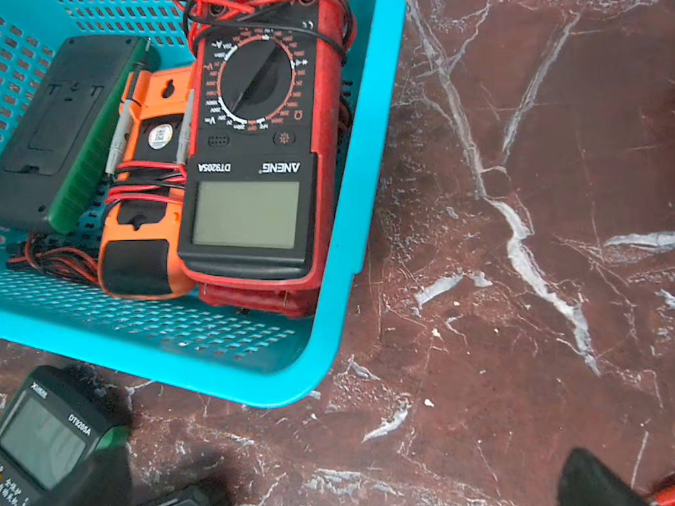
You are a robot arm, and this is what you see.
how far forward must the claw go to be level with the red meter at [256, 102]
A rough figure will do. approx. 19 cm
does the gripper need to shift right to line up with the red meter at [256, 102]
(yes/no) no
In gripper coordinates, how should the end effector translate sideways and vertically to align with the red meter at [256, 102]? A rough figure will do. left 5 cm, then up 3 cm
